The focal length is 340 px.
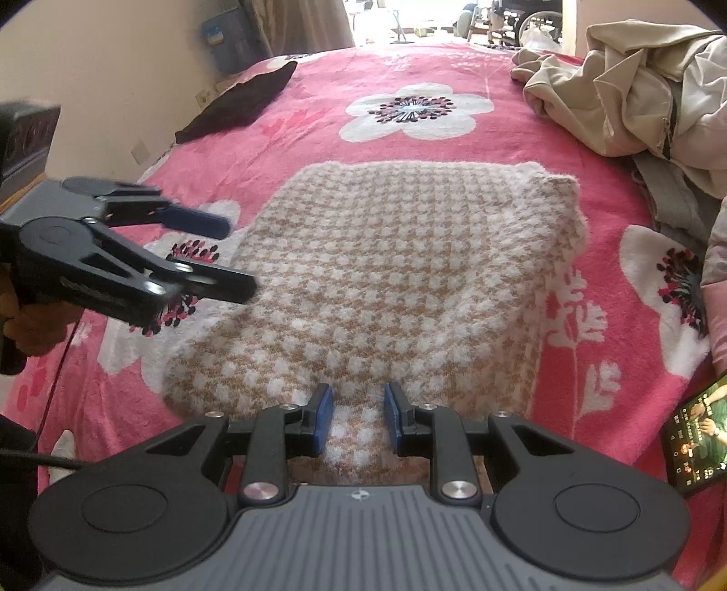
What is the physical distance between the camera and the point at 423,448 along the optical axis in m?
0.094

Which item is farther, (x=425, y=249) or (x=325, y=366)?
(x=425, y=249)

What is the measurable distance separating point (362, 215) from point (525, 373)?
0.161 meters

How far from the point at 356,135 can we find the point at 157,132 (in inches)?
51.49

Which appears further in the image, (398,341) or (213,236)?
(213,236)

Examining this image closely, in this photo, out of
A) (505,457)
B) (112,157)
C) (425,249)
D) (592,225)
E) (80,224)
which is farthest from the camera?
(112,157)

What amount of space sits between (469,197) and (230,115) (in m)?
0.594

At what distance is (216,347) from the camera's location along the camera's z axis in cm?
16.2

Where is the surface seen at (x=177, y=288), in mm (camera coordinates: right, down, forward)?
(-80, -10, 131)

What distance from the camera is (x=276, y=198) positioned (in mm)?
272

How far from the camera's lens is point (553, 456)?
6.2 centimetres

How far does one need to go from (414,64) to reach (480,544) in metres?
0.830

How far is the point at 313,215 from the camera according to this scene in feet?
0.845

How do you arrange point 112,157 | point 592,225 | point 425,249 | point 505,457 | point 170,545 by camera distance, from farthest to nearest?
point 112,157 → point 592,225 → point 425,249 → point 505,457 → point 170,545

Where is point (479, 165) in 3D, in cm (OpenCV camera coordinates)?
(10.6, -13.3, 27.3)

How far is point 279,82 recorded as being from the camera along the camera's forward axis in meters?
0.645

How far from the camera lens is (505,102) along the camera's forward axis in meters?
0.463

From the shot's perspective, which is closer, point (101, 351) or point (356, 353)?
point (356, 353)

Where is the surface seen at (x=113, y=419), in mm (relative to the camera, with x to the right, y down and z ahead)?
(-256, 110, 265)

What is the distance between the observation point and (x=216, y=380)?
0.476 feet

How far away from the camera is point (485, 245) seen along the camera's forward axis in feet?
0.664

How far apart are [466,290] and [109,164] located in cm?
147.4

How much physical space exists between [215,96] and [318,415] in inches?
77.40
